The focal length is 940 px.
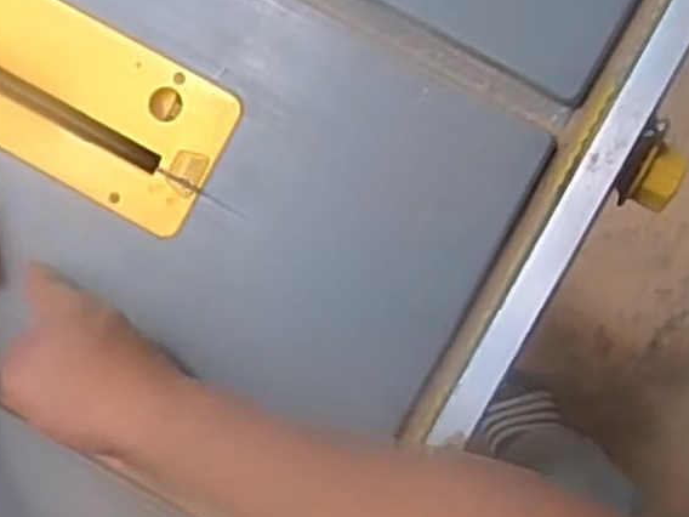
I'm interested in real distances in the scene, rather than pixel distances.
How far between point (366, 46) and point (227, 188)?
118mm

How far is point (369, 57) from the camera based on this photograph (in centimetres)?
57.1

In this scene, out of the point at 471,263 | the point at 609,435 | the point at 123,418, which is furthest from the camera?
the point at 609,435

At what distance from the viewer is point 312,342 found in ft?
1.82

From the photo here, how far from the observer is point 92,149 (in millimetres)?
582

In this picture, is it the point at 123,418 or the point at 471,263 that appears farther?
the point at 471,263

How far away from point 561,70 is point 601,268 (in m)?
0.86

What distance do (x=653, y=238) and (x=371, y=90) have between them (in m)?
0.90

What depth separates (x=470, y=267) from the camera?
21.42 inches

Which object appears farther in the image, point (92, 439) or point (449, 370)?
point (449, 370)

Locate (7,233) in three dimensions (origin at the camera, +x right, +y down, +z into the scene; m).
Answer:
(-0.211, -0.014, 0.601)

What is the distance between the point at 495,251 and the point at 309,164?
0.397 ft

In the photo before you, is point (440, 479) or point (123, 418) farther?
point (123, 418)

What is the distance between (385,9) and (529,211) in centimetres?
15.0

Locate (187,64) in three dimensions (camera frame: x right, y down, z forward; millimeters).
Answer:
(-94, -115, 581)

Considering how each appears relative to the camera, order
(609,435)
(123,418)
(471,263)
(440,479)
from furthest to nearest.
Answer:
(609,435), (471,263), (123,418), (440,479)

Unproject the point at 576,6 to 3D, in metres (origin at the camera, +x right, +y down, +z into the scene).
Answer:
(0.138, -0.148, 0.569)

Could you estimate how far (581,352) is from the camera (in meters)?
1.36

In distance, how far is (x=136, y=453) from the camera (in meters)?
0.44

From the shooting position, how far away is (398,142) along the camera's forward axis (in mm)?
559

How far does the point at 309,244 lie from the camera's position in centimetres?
55.9

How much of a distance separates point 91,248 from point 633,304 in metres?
0.95

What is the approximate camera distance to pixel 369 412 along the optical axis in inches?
21.38
